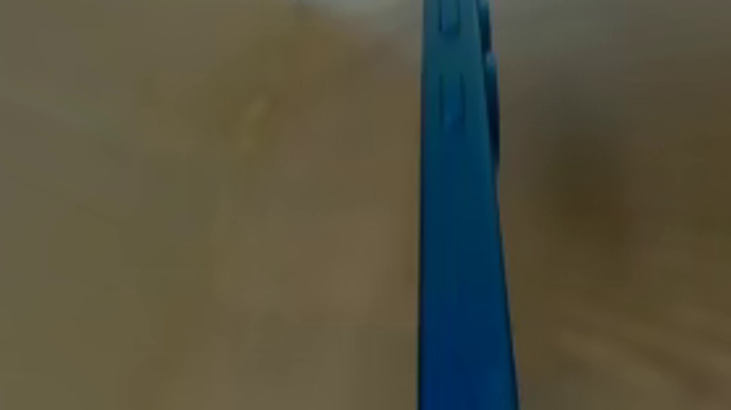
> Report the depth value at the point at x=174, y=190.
The camera is 0.953 m from the point at x=174, y=190.
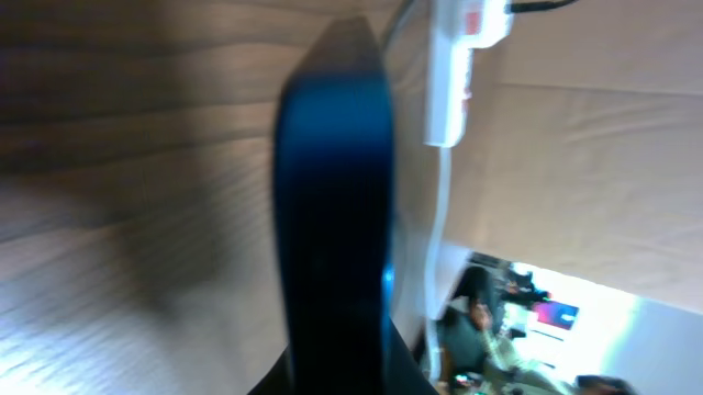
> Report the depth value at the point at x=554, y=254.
The camera is 0.810 m from the point at x=554, y=254.
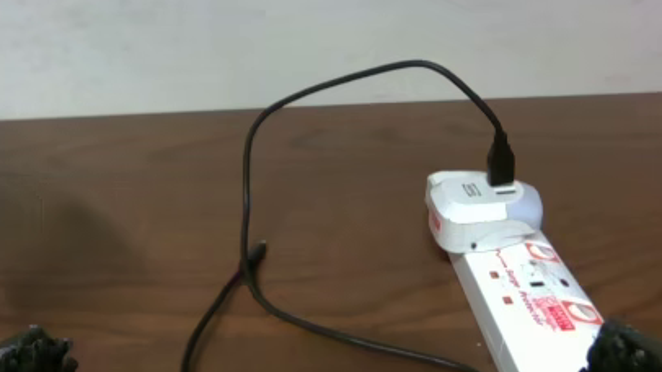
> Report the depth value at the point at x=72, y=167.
The camera is 0.511 m from the point at x=72, y=167.
